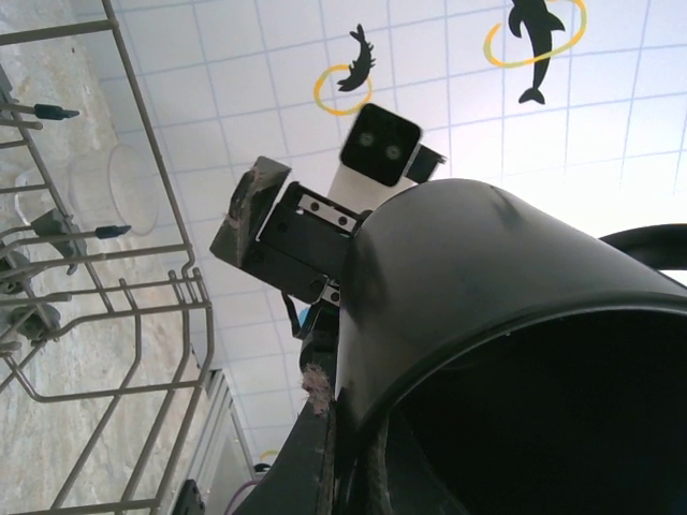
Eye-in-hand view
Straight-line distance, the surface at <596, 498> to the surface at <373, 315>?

The distance is about 9.2 cm.

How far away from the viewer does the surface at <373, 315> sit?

It's 9.0 cm away.

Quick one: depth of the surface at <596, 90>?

58.9 cm.

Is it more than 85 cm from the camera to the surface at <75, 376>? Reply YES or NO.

NO

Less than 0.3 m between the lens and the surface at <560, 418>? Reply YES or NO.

YES

